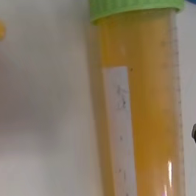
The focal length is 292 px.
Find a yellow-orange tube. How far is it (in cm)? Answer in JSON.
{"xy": [144, 130], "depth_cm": 11.0}
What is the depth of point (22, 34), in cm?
12.4
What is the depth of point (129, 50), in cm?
10.8
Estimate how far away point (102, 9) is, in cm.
10.7
